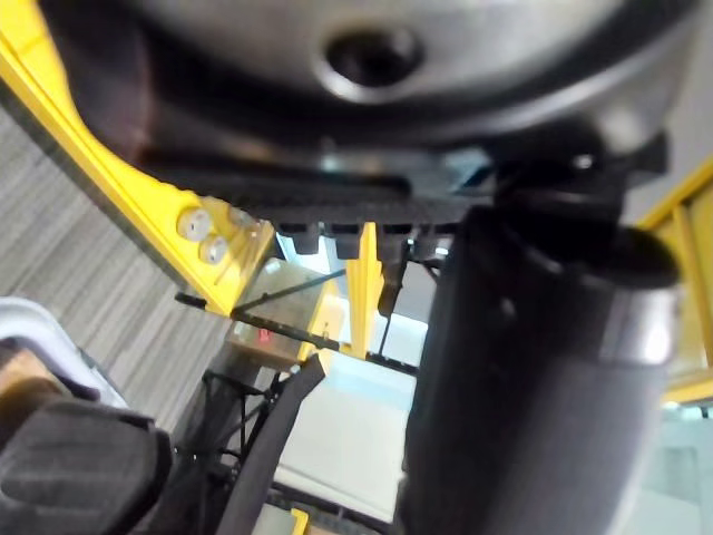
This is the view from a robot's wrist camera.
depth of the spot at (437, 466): 6.0 cm.
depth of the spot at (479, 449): 5.3 cm.
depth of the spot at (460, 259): 5.7 cm.
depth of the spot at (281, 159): 5.0 cm.
